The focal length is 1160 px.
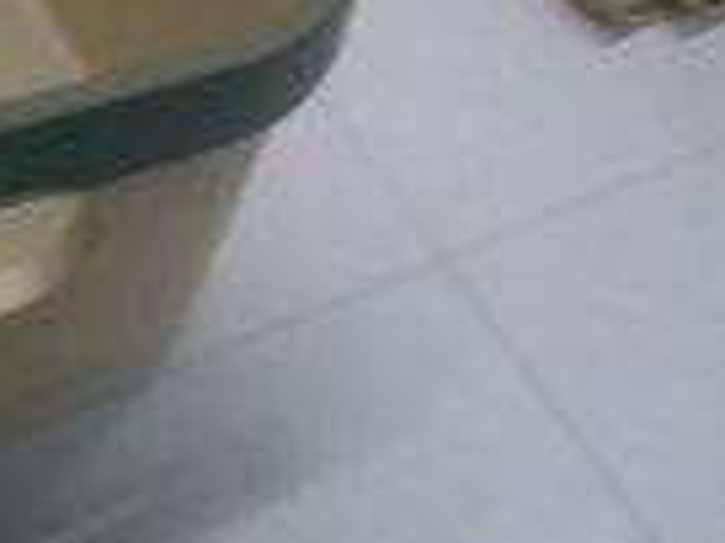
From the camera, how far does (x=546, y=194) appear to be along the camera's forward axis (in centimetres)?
27.7

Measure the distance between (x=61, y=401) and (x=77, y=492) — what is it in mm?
18

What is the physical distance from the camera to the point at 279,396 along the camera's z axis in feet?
0.732

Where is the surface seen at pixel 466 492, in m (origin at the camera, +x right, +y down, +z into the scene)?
(0.020, 0.043, 0.222)

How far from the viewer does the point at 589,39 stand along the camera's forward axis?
0.315 m

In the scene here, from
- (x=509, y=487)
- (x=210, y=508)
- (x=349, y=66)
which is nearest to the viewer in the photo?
(x=210, y=508)

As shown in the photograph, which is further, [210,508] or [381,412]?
[381,412]

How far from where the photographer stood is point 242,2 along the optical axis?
7.77 inches

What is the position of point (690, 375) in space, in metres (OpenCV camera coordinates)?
(0.071, 0.023, 0.257)

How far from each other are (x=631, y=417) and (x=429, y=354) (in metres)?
0.045

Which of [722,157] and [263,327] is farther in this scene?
[722,157]

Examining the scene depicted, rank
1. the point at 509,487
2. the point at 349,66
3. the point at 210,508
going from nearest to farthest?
the point at 210,508 → the point at 509,487 → the point at 349,66

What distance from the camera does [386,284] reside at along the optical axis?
24.8 centimetres

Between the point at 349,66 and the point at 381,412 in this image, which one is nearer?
the point at 381,412

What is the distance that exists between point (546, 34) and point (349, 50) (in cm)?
5.7

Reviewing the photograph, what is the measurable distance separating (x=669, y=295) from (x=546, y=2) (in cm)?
9.3

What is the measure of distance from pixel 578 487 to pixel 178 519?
0.267ft

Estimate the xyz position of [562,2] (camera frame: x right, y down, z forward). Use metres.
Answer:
(0.052, -0.070, 0.322)

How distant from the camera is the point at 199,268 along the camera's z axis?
0.199 m

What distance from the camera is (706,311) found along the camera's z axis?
270 millimetres

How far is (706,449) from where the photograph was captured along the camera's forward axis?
0.247 metres

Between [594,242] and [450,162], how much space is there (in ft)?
0.124

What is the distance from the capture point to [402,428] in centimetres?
22.7
